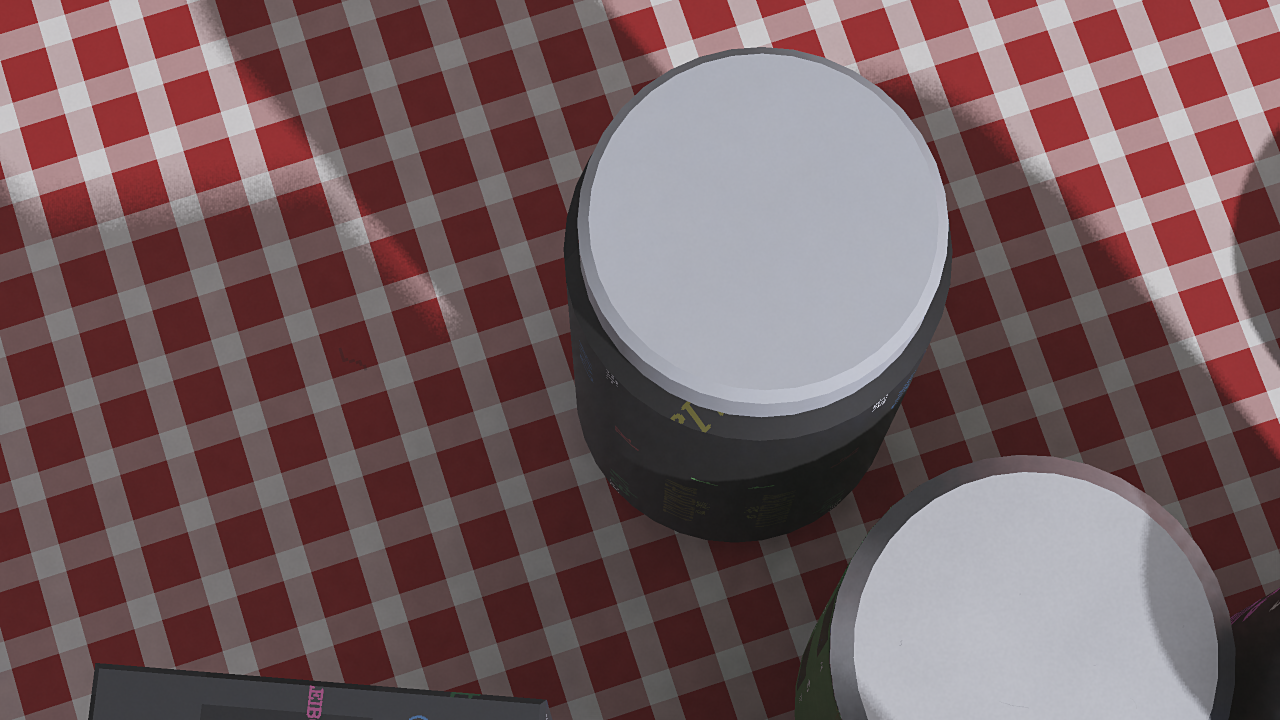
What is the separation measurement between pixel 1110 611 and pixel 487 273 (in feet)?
0.615

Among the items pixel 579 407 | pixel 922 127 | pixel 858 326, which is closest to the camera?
pixel 858 326

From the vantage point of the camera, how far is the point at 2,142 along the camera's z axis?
60.9cm

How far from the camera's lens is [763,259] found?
458 millimetres

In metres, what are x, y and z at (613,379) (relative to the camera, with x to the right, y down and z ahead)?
(-0.005, 0.004, 0.476)

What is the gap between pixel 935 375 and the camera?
1.958 feet

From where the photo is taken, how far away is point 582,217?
461mm

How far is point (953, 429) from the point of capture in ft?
1.949

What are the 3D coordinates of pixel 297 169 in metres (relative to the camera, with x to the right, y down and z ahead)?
(-0.080, -0.044, 0.607)

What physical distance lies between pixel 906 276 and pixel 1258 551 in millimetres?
170

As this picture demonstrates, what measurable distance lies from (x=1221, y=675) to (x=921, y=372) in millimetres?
142

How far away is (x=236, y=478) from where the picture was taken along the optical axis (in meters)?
0.591

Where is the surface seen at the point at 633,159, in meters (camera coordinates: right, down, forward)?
(-0.001, -0.035, 0.462)

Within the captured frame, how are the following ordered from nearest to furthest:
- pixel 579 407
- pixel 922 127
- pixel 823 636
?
pixel 823 636 < pixel 579 407 < pixel 922 127

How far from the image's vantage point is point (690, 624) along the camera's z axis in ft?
1.915

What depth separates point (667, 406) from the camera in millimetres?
471

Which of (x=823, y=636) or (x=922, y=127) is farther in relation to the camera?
(x=922, y=127)

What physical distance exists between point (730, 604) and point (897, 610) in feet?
0.375

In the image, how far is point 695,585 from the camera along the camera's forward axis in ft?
1.921

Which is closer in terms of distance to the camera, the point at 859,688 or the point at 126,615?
the point at 859,688

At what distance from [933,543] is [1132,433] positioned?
0.433ft

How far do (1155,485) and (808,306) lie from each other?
0.541 ft
